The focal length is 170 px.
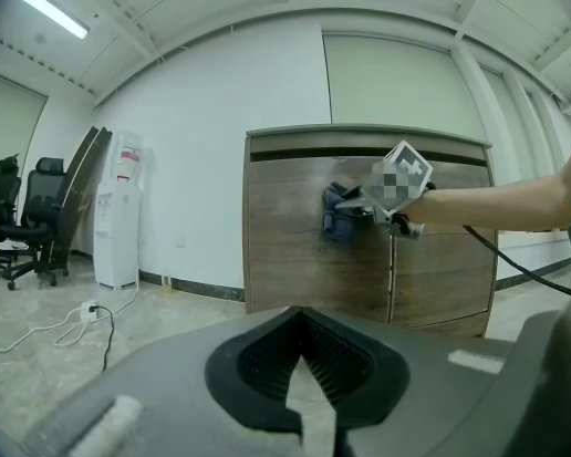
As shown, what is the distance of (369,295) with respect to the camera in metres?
0.370

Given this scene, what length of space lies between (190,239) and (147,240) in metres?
0.502

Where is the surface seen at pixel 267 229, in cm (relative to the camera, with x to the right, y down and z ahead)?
(-4.6, 0.3, 41.9)

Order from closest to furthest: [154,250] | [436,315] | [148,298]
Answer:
1. [436,315]
2. [148,298]
3. [154,250]

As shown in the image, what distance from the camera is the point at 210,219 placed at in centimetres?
106.3

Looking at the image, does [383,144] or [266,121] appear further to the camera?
[266,121]

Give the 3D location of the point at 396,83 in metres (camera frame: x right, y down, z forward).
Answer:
(0.922, -1.228, 0.958)

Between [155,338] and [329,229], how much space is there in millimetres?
822

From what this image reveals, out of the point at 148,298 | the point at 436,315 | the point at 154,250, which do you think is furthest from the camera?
the point at 154,250

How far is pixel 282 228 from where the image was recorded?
41.2 centimetres

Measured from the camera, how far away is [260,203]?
1.388 feet

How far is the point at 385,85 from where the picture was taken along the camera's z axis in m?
0.982

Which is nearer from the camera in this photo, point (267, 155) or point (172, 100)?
point (267, 155)

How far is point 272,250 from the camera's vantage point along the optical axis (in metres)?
0.416

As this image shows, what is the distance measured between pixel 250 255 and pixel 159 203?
120.7 cm

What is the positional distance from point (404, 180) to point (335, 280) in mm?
279

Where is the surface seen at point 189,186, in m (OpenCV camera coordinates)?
(-0.694, -0.302, 1.105)

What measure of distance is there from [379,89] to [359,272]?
1.506 m

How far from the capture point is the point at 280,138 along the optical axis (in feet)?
1.369

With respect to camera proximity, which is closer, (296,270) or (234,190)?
(296,270)

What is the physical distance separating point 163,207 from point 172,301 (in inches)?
28.01

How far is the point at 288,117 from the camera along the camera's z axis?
3.210ft

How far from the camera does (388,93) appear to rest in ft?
3.217
